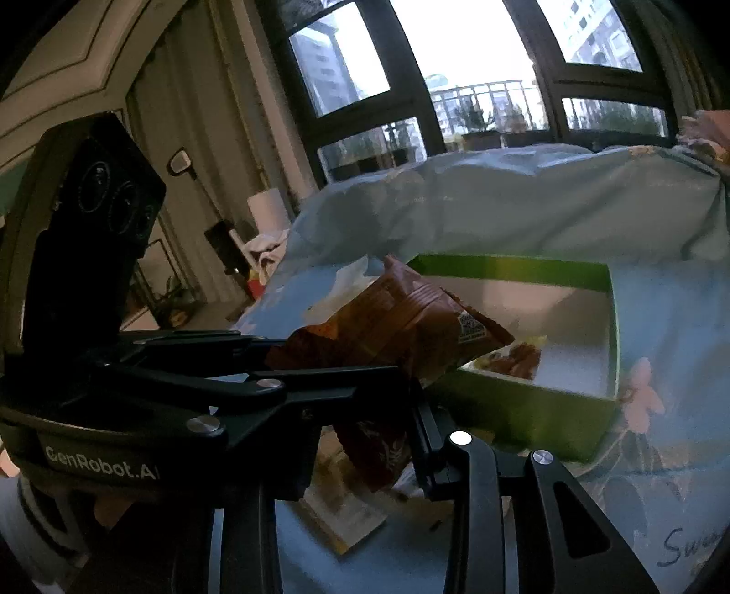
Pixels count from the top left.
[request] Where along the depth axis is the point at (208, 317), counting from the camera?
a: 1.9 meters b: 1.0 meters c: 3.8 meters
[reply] a
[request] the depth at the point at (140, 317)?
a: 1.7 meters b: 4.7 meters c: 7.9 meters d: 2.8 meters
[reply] a
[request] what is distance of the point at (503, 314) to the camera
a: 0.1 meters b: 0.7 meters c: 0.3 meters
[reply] c
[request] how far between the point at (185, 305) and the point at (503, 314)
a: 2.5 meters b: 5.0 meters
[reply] a
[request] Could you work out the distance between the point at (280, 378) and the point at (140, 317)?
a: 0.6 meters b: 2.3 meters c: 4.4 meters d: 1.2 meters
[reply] b
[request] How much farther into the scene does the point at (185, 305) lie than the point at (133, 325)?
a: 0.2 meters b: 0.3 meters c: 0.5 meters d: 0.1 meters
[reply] c
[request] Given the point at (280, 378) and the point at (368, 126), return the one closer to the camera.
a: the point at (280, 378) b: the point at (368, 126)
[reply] a
